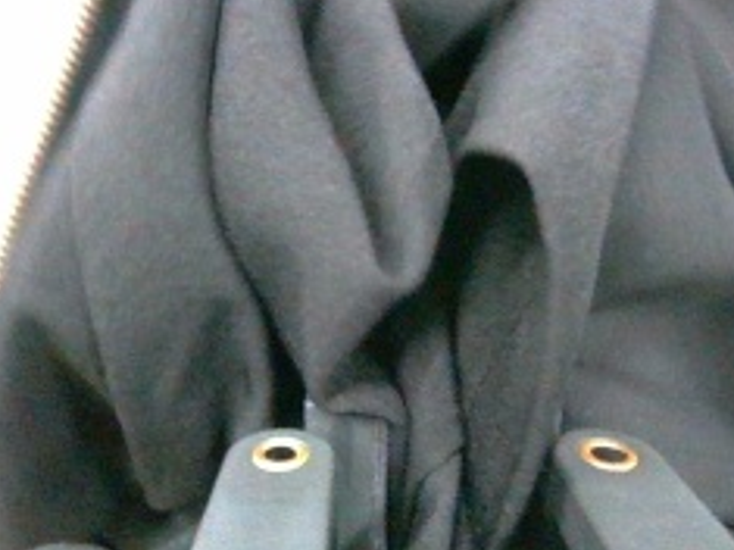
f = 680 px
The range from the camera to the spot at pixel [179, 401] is 9.1 cm.
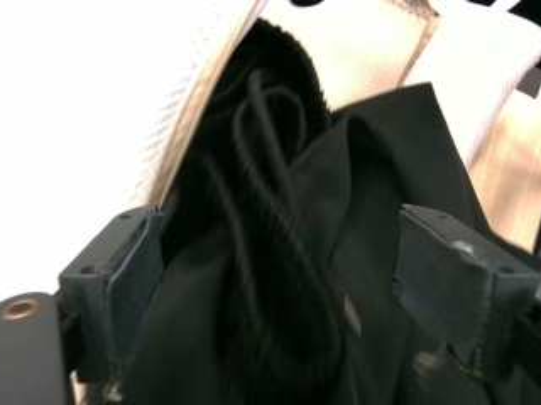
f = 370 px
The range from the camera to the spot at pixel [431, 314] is 8.7 cm.
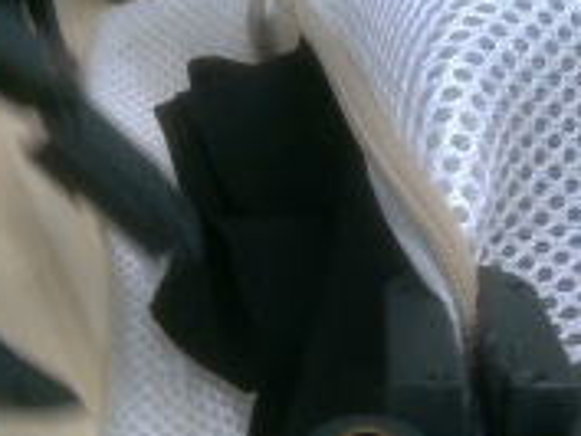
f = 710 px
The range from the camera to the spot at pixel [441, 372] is 8.1 cm.
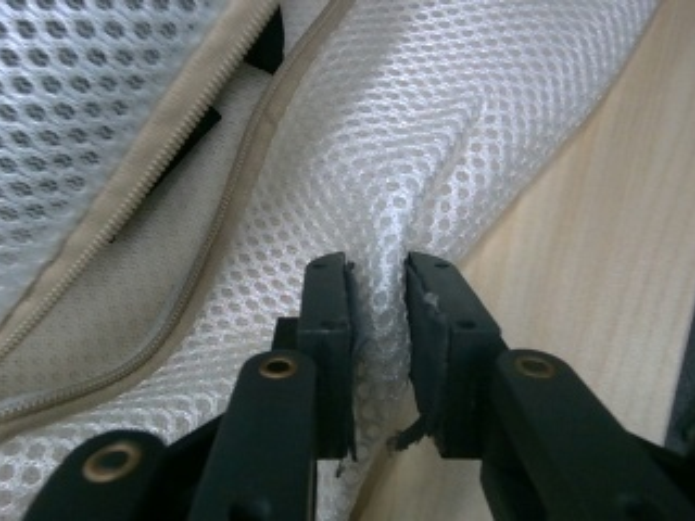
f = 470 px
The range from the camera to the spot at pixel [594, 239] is 11.8 cm.
